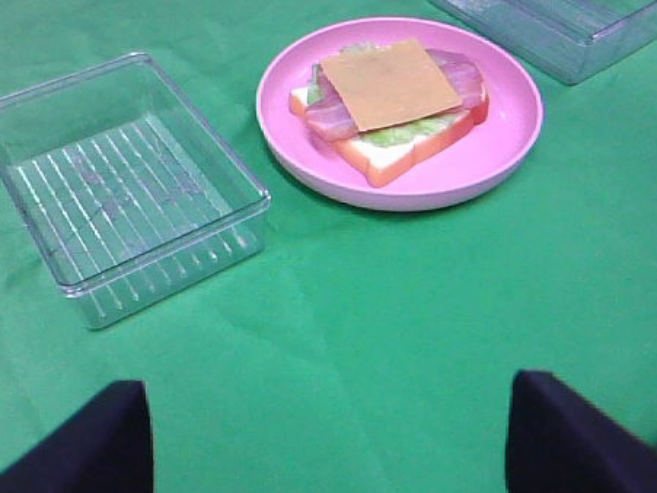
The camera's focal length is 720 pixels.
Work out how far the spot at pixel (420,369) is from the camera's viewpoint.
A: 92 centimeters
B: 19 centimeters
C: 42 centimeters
C: 42 centimeters
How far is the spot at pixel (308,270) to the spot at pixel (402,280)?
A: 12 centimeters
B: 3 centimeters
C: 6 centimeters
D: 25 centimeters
C: 6 centimeters
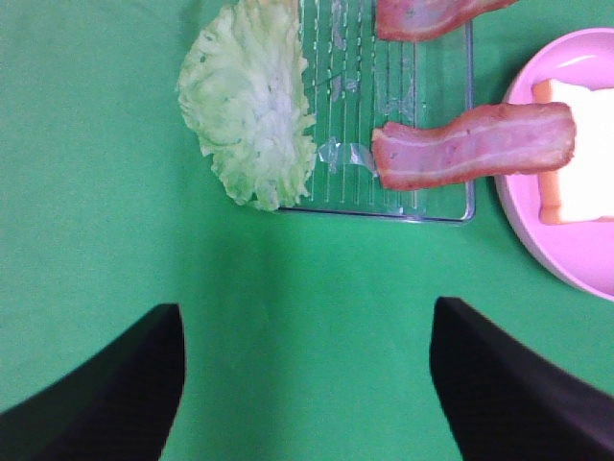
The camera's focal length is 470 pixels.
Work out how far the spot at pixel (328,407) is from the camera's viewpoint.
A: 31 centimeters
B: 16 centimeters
A: 31 centimeters
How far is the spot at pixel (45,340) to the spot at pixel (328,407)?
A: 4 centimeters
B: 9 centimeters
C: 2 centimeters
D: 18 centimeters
D: 18 centimeters
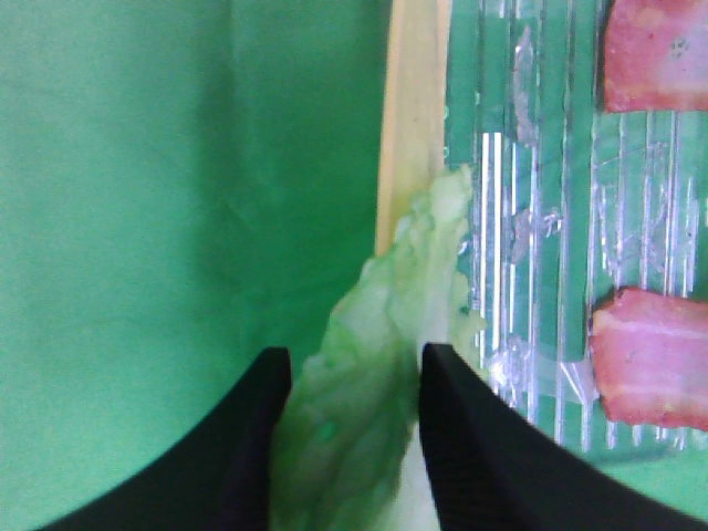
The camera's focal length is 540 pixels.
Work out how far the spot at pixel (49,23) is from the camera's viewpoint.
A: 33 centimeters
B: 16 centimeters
B: 16 centimeters
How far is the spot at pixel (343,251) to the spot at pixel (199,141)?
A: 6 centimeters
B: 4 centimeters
A: 6 centimeters
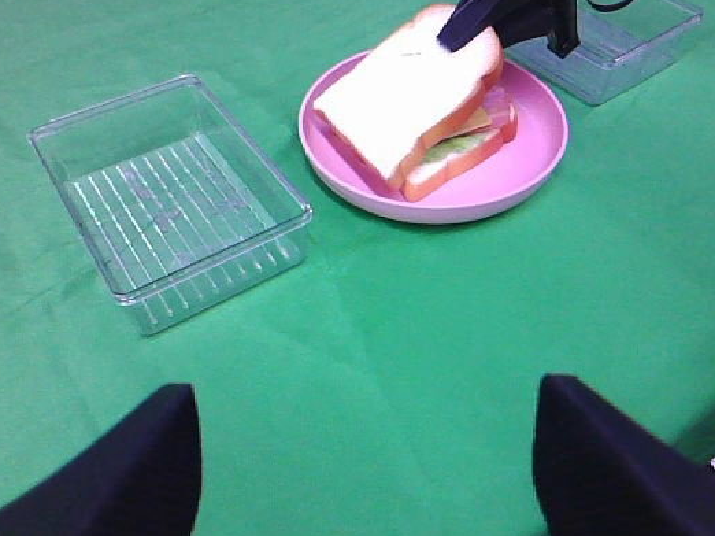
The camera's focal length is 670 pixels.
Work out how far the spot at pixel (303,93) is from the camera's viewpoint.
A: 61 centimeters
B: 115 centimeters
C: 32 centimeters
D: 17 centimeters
A: 61 centimeters
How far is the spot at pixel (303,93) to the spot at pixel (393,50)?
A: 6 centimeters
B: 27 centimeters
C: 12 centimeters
C: 12 centimeters
